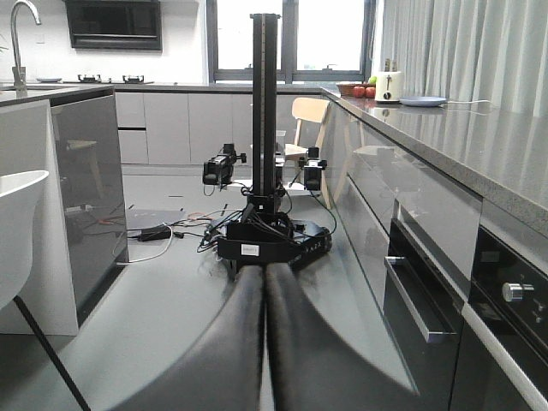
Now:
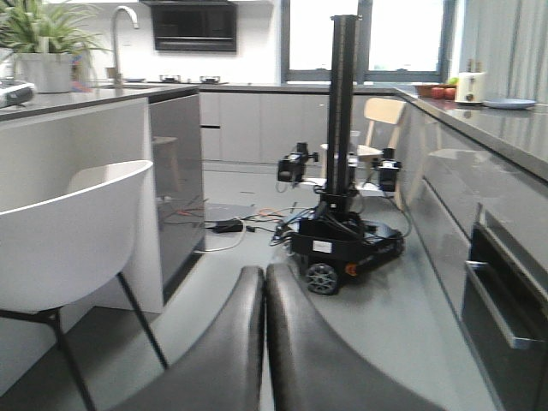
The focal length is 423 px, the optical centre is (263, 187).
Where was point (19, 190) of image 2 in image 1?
out of view
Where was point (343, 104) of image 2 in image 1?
[267, 103]
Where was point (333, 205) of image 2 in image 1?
[261, 207]
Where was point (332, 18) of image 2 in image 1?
[252, 16]
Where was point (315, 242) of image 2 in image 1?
[243, 246]
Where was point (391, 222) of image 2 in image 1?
[319, 219]
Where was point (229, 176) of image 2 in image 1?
[158, 180]
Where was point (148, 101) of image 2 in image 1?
[51, 103]
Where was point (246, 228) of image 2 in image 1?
[173, 234]
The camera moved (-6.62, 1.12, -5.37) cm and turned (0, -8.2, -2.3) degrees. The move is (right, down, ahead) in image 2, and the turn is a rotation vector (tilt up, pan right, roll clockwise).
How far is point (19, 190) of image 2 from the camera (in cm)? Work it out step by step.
Same point in image 1: out of view, so can't triangulate
Depth ≈ 134.7 cm
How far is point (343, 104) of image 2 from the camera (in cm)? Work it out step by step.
Same point in image 1: (267, 103)
Lens distortion: small
Corrected for the turn = (267, 103) rotated by (0, 8.2, 2.3) degrees = (331, 103)
Disparity in x = 331 − 343 = -12 px
Pixels from centre = 331 − 263 = 68 px
Depth = (focal length × move right − pixels from centre × move ahead) / disparity = (423 × (-6.62) − 68 × (-5.37)) / (-12) = (-2800.26 − (-365.16)) / (-12) = -2435.1 / (-12) = 202.9 cm
